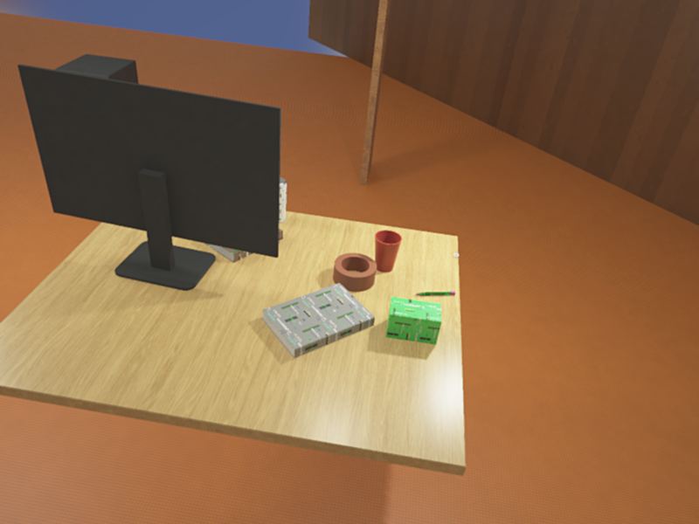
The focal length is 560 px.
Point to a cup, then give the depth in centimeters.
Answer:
[386, 251], 150.0 centimeters

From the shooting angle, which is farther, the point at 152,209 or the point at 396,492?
the point at 396,492

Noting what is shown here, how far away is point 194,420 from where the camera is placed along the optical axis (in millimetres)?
1092

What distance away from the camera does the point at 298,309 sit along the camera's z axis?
1347 millimetres

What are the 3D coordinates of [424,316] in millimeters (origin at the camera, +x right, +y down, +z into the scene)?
(173, 126, 1296)

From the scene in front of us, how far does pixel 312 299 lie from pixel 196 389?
1.191ft

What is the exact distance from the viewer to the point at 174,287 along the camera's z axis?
140.9 cm

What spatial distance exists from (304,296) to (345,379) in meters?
0.266

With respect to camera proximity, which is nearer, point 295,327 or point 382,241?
point 295,327

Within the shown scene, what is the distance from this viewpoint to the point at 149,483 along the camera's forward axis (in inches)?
66.05

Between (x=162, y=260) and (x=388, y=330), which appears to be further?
(x=162, y=260)

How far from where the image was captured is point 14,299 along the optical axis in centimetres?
229.4

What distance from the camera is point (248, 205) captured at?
1.323 metres

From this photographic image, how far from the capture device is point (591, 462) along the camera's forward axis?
74.01 inches

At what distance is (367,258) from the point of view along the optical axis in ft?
4.966

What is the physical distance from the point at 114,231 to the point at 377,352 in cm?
84.9

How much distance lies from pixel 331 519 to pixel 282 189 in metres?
0.975

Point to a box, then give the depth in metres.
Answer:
(413,320), 1.295 metres

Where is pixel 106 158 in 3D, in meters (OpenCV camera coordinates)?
(-0.581, -0.247, 1.339)

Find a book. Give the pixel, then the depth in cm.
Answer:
(317, 319), 132.4 cm
